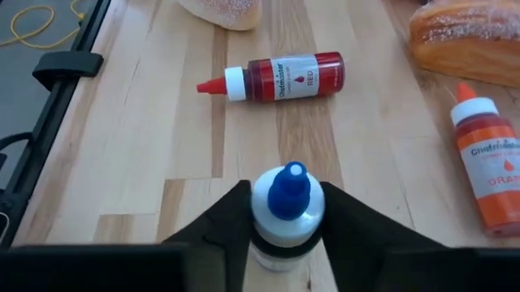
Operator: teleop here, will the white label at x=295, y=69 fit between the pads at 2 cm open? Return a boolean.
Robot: False
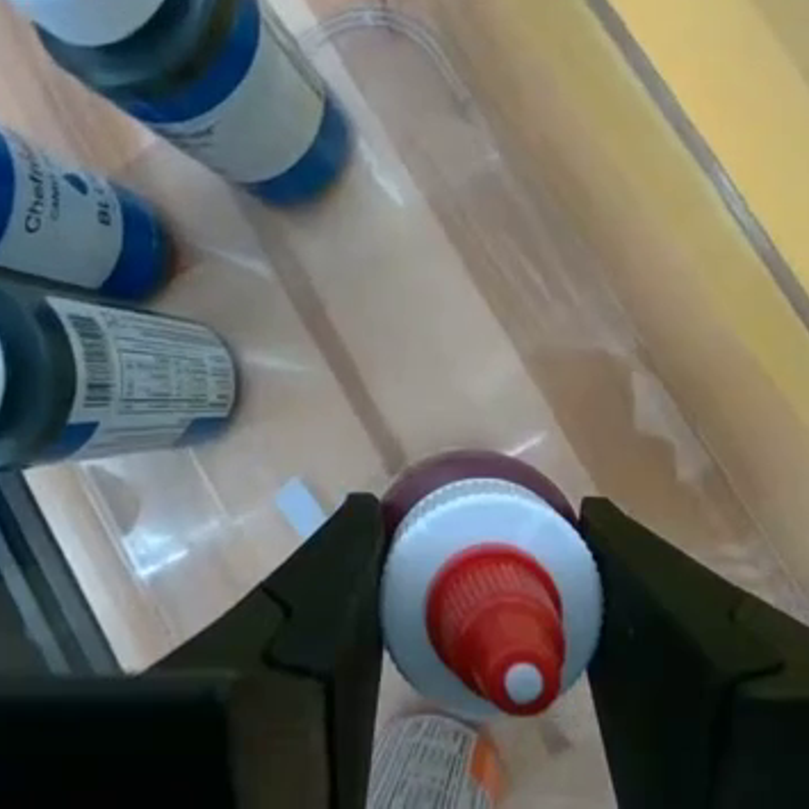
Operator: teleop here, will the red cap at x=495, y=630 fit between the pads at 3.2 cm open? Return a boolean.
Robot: True
